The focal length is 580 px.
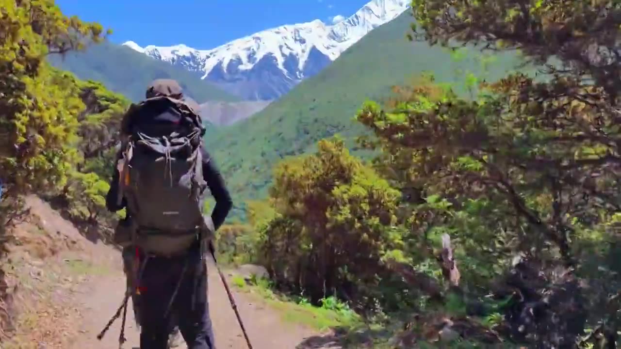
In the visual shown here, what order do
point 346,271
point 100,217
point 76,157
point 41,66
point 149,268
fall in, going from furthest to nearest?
point 100,217
point 346,271
point 76,157
point 41,66
point 149,268

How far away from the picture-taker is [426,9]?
6371 millimetres

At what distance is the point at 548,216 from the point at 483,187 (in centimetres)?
111

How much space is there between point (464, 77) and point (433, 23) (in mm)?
854

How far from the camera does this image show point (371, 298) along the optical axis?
1346 cm

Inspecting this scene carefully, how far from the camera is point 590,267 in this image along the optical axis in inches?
192

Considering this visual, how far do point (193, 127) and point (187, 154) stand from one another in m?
0.19

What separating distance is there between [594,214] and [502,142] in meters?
1.43

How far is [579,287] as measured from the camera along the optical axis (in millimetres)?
5043

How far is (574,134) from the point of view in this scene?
616 centimetres

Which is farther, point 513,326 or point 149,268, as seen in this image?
point 513,326

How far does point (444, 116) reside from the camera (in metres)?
6.30

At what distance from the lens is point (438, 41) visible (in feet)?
21.9

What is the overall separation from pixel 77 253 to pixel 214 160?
11.8 meters

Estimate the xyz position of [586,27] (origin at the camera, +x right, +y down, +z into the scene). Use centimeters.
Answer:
(271, -145, 570)

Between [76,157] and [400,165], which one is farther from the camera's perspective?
[400,165]

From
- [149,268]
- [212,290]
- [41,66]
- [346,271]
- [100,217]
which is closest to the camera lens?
[149,268]

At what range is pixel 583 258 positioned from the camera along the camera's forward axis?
16.8 ft

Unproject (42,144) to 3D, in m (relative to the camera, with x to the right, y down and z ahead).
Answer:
(-2.12, -0.24, 4.57)

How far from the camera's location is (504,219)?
7.02m

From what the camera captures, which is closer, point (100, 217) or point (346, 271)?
point (346, 271)

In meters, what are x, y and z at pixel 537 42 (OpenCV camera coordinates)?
(2.37, -1.38, 6.05)

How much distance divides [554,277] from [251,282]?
25.9 feet
